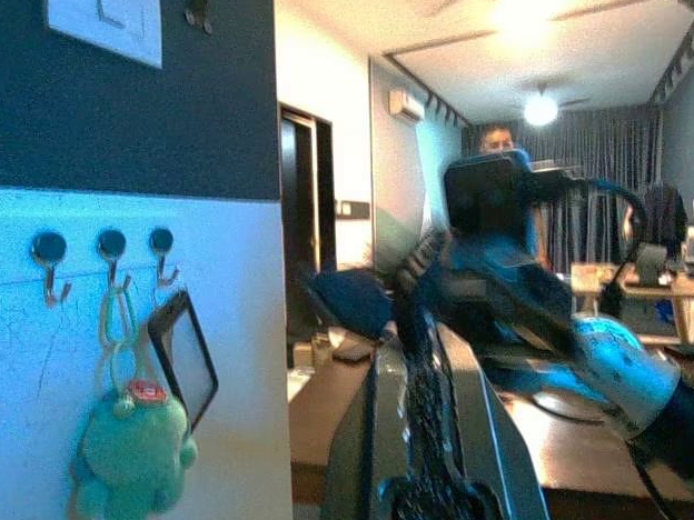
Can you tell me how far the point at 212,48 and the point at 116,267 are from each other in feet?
0.754

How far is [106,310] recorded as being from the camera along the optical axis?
296 millimetres

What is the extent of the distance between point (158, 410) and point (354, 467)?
0.277m

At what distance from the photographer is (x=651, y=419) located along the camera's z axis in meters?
0.279

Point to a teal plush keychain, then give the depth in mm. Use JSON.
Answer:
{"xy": [127, 450], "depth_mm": 281}

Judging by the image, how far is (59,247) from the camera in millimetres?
274

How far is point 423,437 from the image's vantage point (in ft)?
0.248

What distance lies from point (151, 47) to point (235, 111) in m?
0.100

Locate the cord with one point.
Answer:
[427, 406]

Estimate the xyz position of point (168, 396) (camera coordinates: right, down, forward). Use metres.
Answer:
(-0.129, 0.099, 0.324)

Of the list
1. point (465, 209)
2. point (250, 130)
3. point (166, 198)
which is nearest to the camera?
point (465, 209)

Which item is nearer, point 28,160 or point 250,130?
point 28,160

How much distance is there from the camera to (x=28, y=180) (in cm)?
26.5

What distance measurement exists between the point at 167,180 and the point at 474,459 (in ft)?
1.136

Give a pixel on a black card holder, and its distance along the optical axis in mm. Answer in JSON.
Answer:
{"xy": [185, 356], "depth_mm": 355}

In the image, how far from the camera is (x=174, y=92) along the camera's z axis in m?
0.370

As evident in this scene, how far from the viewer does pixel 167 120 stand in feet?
1.192

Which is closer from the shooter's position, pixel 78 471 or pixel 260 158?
pixel 78 471

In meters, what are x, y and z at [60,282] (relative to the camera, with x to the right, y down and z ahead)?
(-0.175, 0.014, 0.271)

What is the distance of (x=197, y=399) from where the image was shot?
367 millimetres
